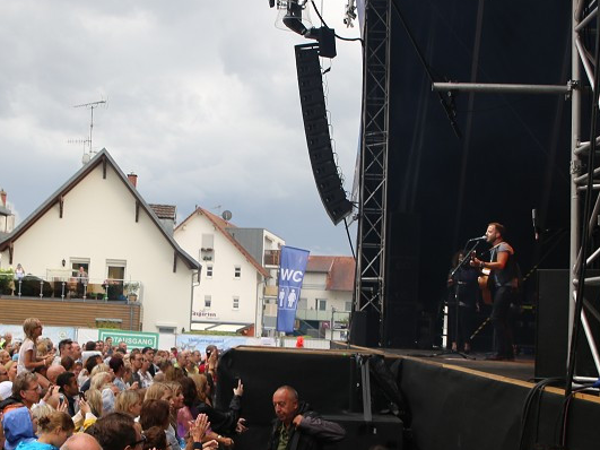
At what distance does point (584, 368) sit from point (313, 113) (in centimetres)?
1062

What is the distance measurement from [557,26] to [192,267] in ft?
100

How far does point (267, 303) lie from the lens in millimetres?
73546

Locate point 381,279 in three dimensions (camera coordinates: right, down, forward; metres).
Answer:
(1.25, 0.86, 13.62)

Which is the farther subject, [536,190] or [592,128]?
[536,190]

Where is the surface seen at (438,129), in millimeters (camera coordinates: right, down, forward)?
(2164, -1501, 14005)

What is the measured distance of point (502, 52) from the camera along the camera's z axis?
13.5 metres

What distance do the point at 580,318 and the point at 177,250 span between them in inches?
1495

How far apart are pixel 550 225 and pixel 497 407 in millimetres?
9450

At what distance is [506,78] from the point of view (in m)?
13.7

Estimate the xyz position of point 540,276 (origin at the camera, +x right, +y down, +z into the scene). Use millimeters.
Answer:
(1452, 319, 5448)

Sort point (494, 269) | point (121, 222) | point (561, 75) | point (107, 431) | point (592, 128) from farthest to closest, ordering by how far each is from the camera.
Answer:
point (121, 222) → point (561, 75) → point (494, 269) → point (592, 128) → point (107, 431)

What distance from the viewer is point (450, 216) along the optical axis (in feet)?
47.8

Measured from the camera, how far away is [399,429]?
7734mm

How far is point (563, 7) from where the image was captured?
12679mm

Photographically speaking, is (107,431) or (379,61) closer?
(107,431)

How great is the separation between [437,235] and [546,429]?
9.99 meters

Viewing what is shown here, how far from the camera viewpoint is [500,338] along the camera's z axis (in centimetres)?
1008

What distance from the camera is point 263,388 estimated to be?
32.0 ft

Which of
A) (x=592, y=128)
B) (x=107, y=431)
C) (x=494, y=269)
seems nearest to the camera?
(x=107, y=431)

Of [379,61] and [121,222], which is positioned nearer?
[379,61]

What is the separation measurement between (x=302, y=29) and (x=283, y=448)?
844 cm

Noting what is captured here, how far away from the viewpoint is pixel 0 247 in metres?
40.6
